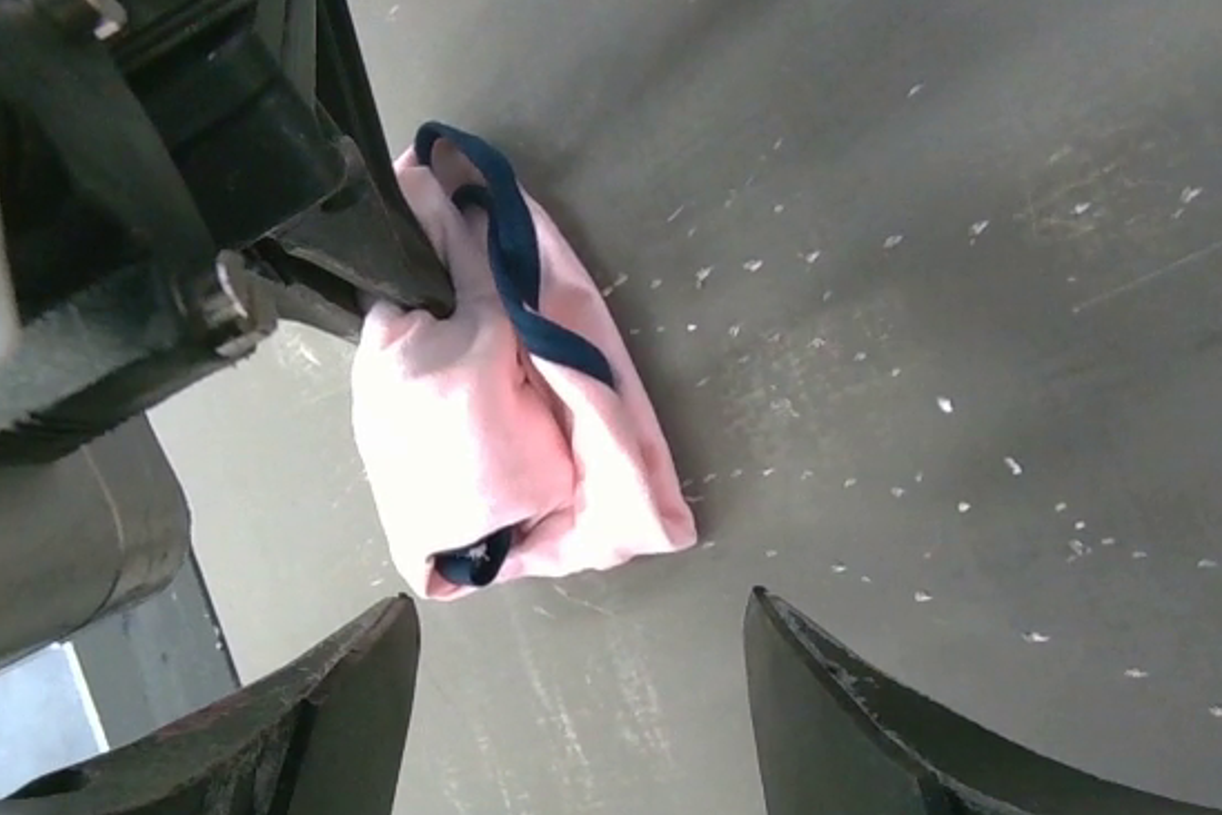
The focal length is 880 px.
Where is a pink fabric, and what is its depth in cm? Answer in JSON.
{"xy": [481, 439], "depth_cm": 18.1}
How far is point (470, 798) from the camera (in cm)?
25.4
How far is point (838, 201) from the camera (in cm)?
16.1
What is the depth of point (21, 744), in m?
0.45
